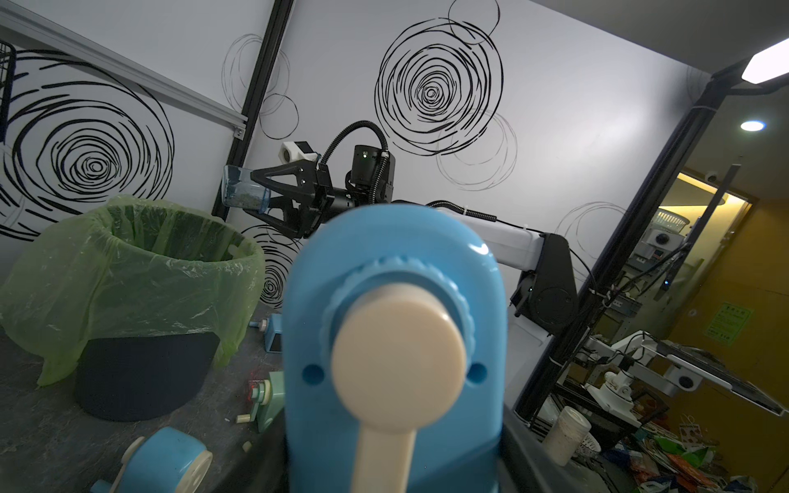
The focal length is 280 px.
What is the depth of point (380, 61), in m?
0.72
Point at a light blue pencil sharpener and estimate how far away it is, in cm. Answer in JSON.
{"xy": [395, 307], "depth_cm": 5.5}
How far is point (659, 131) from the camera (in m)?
0.64
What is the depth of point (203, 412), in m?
0.44
